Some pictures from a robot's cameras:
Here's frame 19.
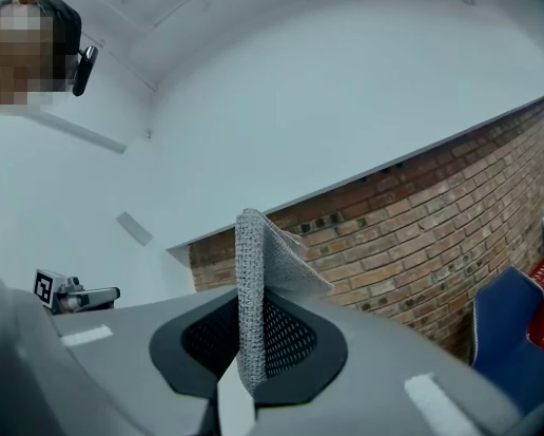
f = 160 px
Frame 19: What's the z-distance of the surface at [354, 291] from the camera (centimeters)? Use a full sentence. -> The camera sees the surface at [354, 291] at a depth of 63.1 cm.
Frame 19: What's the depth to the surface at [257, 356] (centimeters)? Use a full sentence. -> The surface at [257, 356] lies at roughly 8.0 cm from the camera.
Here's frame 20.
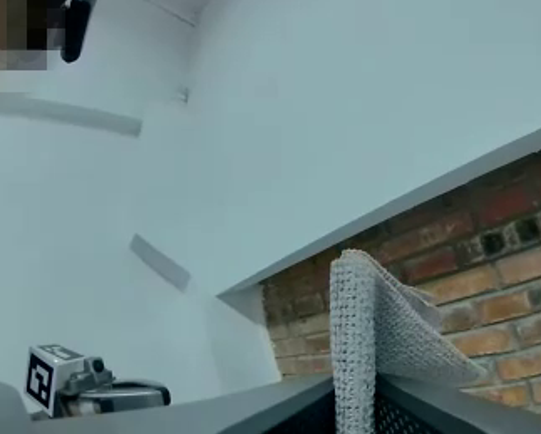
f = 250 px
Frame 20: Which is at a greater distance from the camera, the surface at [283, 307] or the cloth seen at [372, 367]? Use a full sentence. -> Of the surface at [283, 307] and the cloth seen at [372, 367], the one farther from the camera is the surface at [283, 307].
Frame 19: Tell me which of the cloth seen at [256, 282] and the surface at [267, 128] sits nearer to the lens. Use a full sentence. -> Between the cloth seen at [256, 282] and the surface at [267, 128], the one more in the foreground is the cloth seen at [256, 282].
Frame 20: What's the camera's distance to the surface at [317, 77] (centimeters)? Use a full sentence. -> The surface at [317, 77] appears at a camera distance of 52.5 cm.
